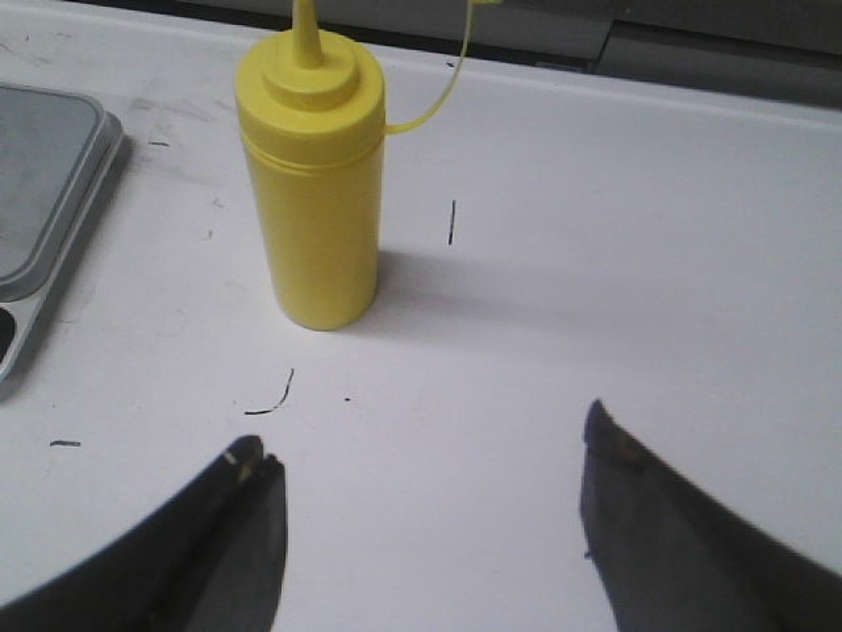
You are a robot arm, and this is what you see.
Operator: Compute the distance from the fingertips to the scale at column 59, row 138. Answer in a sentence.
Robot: From the fingertips, the distance to the scale comes to 14.8 in.
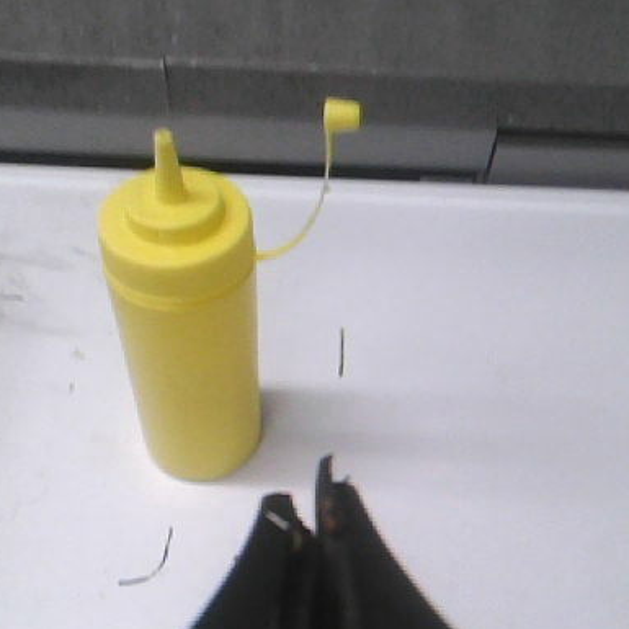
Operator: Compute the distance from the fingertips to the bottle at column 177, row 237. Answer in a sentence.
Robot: From the fingertips, the distance to the bottle at column 177, row 237 comes to 7.9 in.
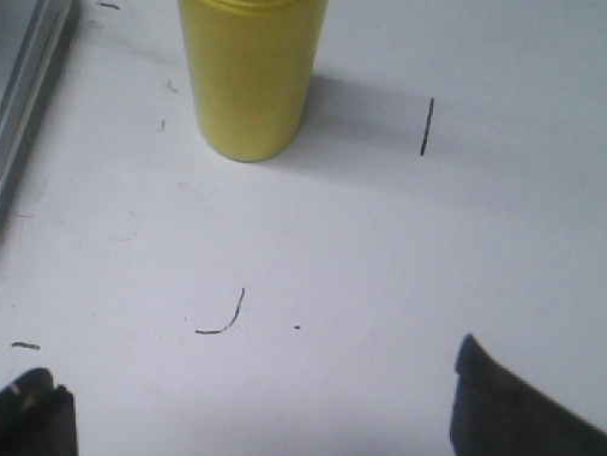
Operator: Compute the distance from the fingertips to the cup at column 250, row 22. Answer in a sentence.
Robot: From the fingertips, the distance to the cup at column 250, row 22 comes to 5.8 in.
